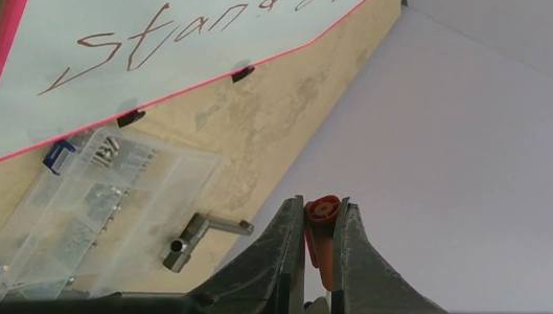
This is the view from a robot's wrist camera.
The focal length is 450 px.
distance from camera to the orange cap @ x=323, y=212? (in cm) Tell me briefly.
Along the camera's viewing axis, the orange cap @ x=323, y=212 is 13.0cm out.
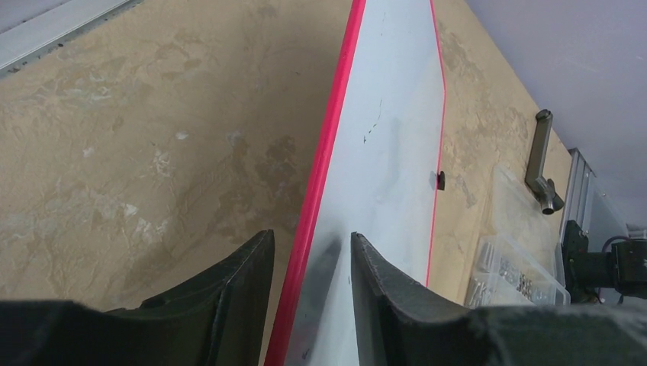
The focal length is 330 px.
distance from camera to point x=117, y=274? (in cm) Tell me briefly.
Along the camera's viewing axis, point x=117, y=274 is 24.6cm out.
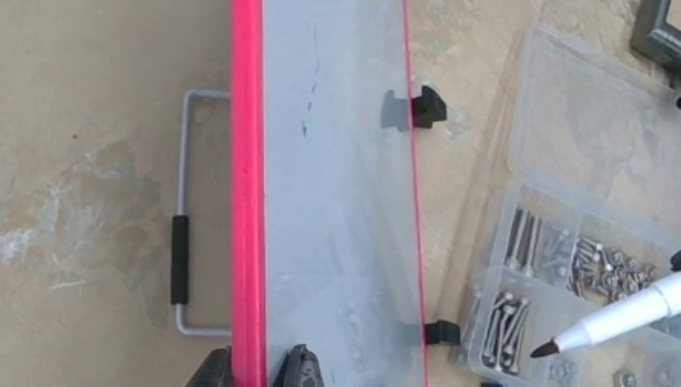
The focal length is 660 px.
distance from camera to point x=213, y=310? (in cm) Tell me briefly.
Along the camera's viewing axis, point x=213, y=310 is 38.2cm out.
